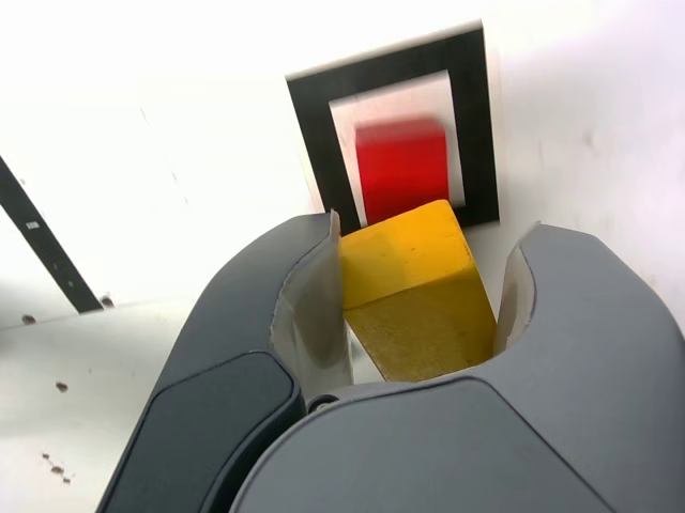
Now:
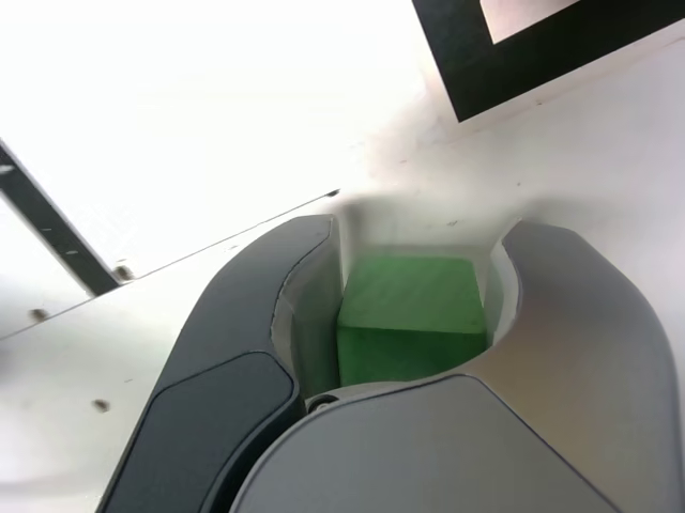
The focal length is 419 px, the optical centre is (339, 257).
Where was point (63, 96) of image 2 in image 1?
[93, 193]
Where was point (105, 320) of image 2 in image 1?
[84, 329]
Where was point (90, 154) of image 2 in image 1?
[103, 228]
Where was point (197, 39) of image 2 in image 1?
[193, 184]
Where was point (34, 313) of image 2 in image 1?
[25, 318]
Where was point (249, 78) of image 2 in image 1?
[222, 210]
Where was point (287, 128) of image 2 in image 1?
[240, 240]
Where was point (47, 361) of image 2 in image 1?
[24, 351]
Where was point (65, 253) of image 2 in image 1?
[65, 283]
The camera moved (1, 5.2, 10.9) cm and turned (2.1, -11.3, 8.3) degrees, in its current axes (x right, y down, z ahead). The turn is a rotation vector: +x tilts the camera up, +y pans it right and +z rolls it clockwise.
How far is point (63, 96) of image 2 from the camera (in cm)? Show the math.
Match in image 1: (93, 193)
Lens distortion: small
Without the rotation = (93, 193) rotated by (-2.1, 11.3, -8.3) degrees = (189, 241)
Shift in y = 241 − 96 = 145 px
Pixels from centre = 241 − 257 = -16 px
Depth = (focal length × move down − pixels from centre × move ahead) / shift = (419 × 5.2 − (-16) × 10.9) / 145 = (2178.8 − (-174.4)) / 145 = 2353.2 / 145 = 16.2 cm
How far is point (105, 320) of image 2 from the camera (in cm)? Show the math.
Match in image 1: (84, 329)
Lens distortion: small
Without the rotation = (84, 329) rotated by (-2.1, 11.3, -8.3) degrees = (197, 365)
Shift in x = 197 − 105 = 92 px
Pixels from centre = 197 − 339 = -142 px
Depth = (focal length × move right − pixels from centre × move ahead) / shift = (419 × 1 − (-142) × 10.9) / 92 = (419 − (-1547.8)) / 92 = 1966.8 / 92 = 21.4 cm
